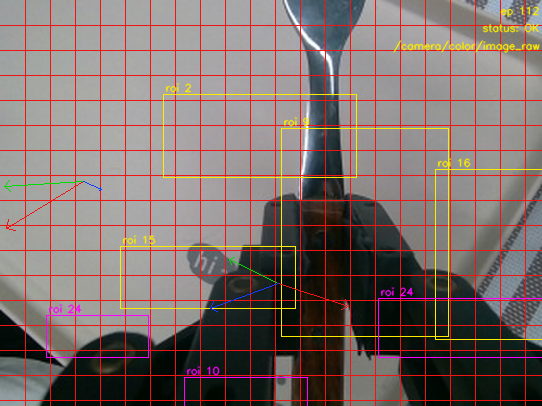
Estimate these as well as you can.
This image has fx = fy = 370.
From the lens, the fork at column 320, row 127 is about 9.2cm away.
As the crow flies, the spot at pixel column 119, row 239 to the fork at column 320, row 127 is 16.4cm.
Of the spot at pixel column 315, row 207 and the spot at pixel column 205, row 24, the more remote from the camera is the spot at pixel column 205, row 24.
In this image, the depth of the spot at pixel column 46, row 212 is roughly 23.0cm.
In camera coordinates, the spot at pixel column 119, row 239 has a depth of 21.7cm.
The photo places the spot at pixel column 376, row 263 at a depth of 7.2cm.
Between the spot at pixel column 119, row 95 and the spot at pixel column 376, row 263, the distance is 21.2cm.
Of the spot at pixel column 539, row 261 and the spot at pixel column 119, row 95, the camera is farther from the spot at pixel column 119, row 95.
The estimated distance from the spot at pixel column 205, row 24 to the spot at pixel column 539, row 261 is 22.3cm.
